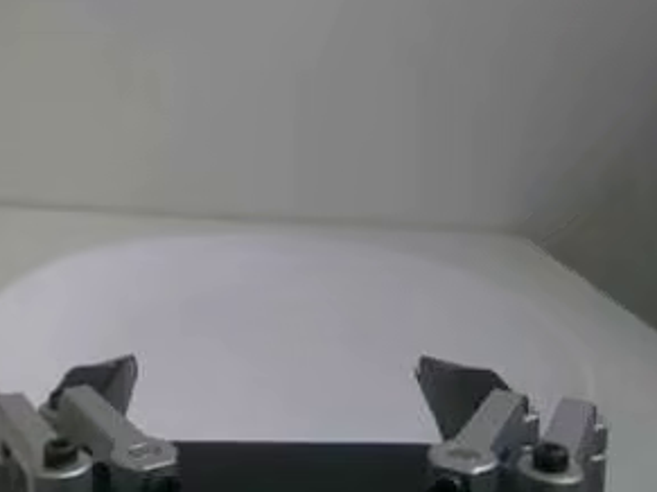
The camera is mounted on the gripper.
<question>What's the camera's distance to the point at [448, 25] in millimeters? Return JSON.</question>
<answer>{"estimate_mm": 712}</answer>
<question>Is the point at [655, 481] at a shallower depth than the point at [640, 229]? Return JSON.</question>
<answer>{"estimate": true}</answer>
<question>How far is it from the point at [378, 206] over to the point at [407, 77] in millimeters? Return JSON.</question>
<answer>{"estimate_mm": 131}</answer>
